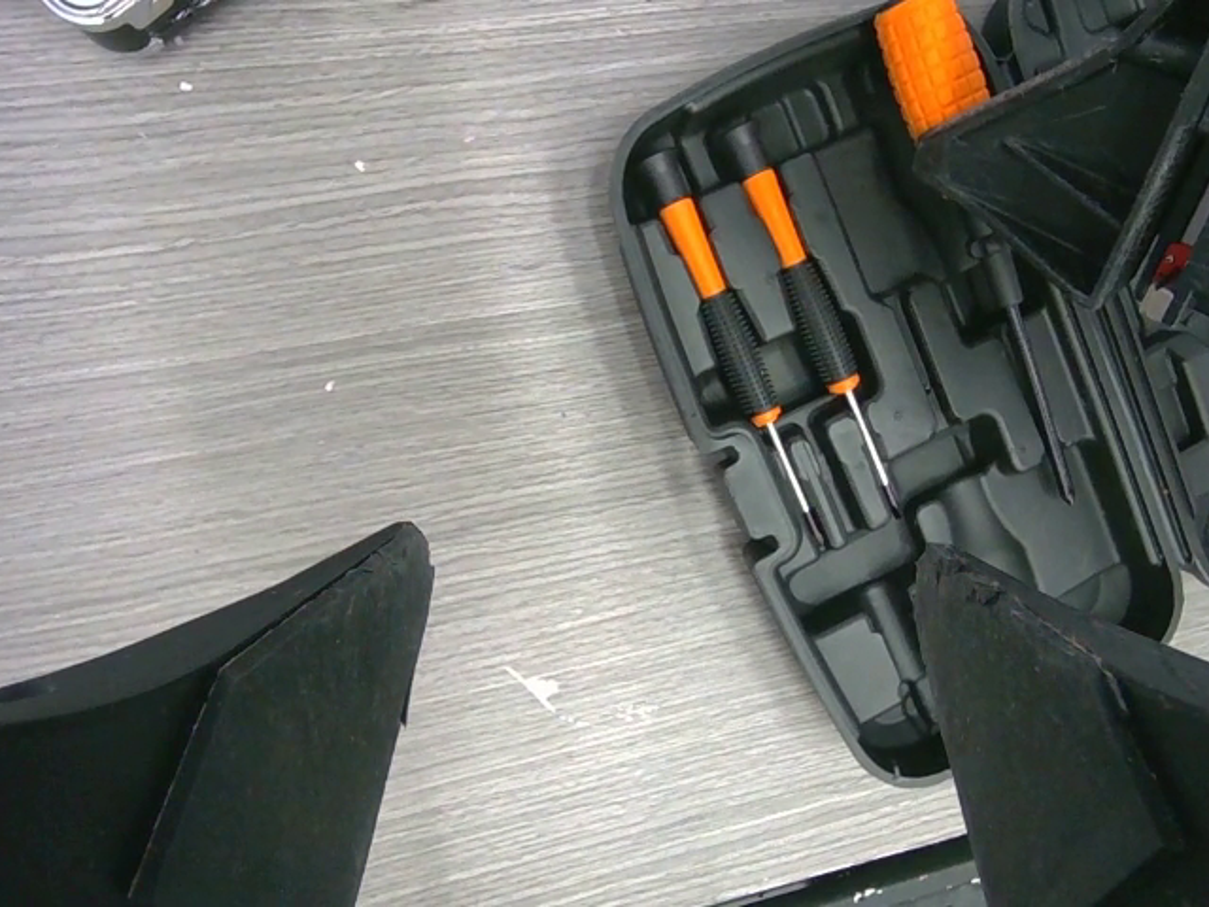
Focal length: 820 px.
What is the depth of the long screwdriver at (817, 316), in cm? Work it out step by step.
Actual span ≈ 14.3 cm
Opposite edges: (739, 125), (899, 515)
Apparent span = √((899 - 739)² + (515 - 125)²) = 422 px
Depth = focal length × actual span / apparent span = 820 × 14.3 / 422 = 27.8 cm
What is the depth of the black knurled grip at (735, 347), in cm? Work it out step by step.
Actual span ≈ 4.1 cm
Opposite edges: (716, 296), (761, 414)
Apparent span = √((761 - 716)² + (414 - 296)²) = 126 px
Depth = focal length × actual span / apparent span = 820 × 4.1 / 126 = 26.7 cm
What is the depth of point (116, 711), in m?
0.067
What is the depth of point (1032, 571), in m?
0.314
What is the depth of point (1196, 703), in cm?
7.4
